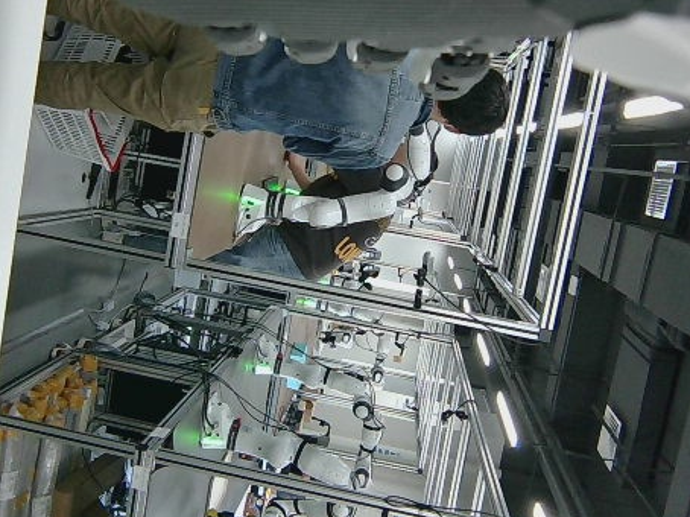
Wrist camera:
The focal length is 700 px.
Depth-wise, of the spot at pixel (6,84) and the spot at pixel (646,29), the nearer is the spot at pixel (646,29).
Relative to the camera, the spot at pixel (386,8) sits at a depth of 10.7 centimeters.
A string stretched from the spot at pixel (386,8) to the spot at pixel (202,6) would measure 3.1 centimeters.
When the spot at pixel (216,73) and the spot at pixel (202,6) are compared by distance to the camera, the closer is the spot at pixel (202,6).
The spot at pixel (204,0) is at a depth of 11.0 centimeters.
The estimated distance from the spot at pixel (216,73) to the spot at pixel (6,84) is 72.0 centimeters.
